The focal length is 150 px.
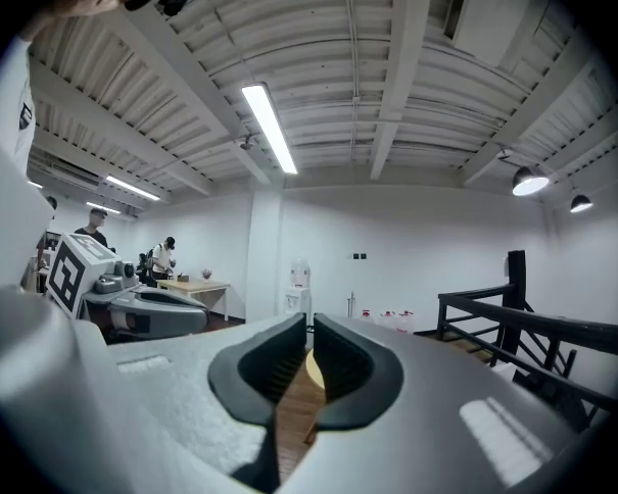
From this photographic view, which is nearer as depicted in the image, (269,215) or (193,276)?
(269,215)

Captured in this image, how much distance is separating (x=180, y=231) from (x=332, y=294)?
368.2 cm

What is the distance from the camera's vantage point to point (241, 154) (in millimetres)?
1720

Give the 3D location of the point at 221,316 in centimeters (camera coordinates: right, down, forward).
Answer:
(-173.1, 140.8, 269.5)

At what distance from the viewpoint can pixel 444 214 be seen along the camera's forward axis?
2.174 meters

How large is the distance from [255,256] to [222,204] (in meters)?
1.467

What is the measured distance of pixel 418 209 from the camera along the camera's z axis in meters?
2.273

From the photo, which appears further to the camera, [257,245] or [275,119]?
[257,245]

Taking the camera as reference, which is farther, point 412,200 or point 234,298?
point 234,298

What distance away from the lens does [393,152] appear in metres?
2.044

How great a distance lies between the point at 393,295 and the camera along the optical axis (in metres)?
2.230

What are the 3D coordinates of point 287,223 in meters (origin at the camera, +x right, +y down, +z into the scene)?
(-0.371, -0.416, 2.635)

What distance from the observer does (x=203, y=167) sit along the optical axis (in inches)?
95.41

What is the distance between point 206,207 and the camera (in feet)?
9.731

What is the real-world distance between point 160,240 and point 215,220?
6.617 ft

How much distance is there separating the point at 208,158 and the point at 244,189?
2.927 ft

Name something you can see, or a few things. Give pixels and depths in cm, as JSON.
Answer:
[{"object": "distant desk", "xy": [196, 285], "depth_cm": 224.9}]

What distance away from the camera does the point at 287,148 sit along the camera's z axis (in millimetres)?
1390
